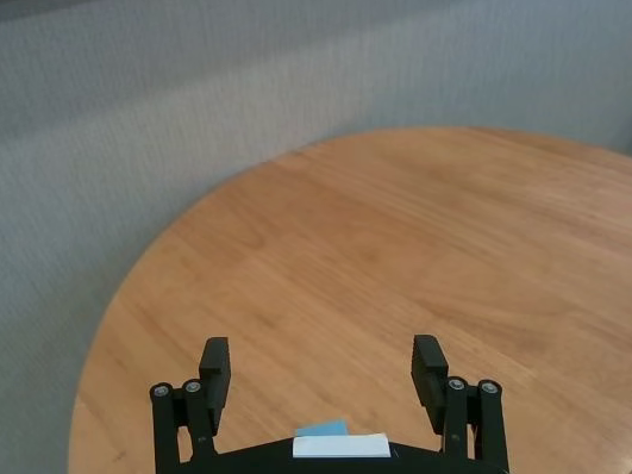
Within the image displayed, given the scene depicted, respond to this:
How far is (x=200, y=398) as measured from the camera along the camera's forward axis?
14.1cm

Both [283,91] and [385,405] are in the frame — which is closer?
[385,405]

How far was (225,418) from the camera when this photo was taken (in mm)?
317

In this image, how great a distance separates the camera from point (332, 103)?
0.566m

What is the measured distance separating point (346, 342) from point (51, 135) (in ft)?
1.034

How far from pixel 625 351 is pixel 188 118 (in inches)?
16.64

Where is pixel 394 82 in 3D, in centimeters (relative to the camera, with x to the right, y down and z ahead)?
(10.1, -19.9, 60.3)

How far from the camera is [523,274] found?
0.396 meters

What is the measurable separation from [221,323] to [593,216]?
350 mm

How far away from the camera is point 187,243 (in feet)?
1.491

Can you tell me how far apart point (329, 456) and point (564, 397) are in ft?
0.884

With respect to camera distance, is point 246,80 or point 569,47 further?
point 569,47

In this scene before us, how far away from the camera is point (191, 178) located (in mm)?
511

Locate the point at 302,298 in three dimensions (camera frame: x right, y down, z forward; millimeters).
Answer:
(-11, 51, 393)

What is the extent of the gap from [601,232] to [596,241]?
1.3 centimetres

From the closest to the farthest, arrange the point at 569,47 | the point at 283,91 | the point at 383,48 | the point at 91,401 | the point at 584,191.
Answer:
1. the point at 91,401
2. the point at 584,191
3. the point at 283,91
4. the point at 383,48
5. the point at 569,47

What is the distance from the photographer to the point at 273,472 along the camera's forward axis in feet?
0.329

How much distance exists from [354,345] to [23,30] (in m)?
0.356

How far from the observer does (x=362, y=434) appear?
304mm

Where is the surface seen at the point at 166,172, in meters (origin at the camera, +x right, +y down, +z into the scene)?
(-0.160, -0.069, 0.489)

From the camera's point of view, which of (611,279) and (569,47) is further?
(569,47)

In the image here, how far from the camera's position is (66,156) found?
1.382 ft

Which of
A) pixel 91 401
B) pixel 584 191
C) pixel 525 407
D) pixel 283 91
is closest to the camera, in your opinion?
pixel 525 407
